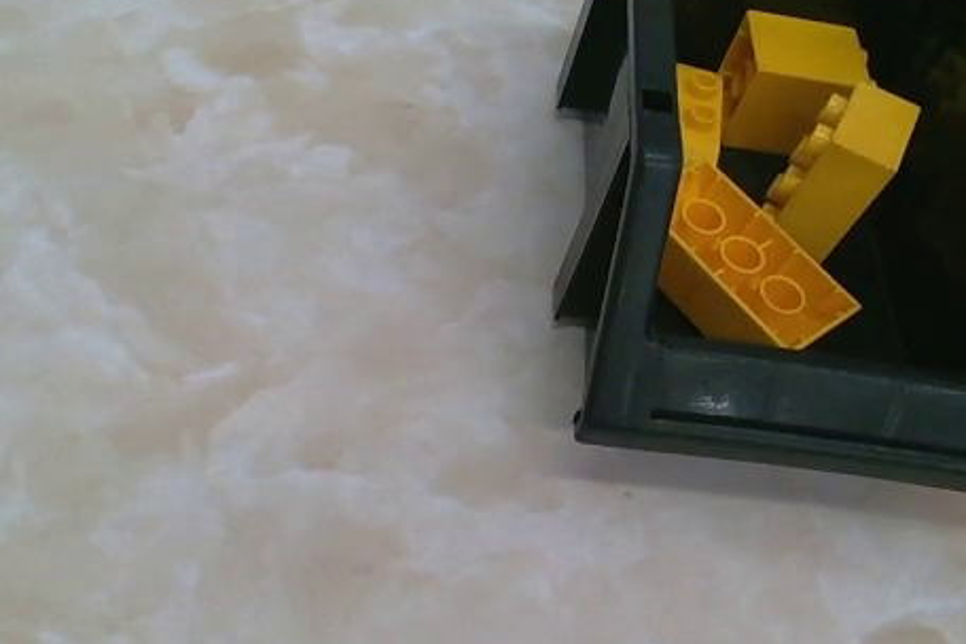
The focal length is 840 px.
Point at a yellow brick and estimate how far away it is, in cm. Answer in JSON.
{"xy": [786, 62], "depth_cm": 26.6}
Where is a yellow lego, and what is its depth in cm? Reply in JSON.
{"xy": [740, 278], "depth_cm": 23.4}
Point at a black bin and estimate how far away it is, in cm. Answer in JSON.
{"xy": [964, 380], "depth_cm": 19.7}
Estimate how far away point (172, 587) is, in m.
0.196
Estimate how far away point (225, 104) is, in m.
0.275
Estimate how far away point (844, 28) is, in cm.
27.8
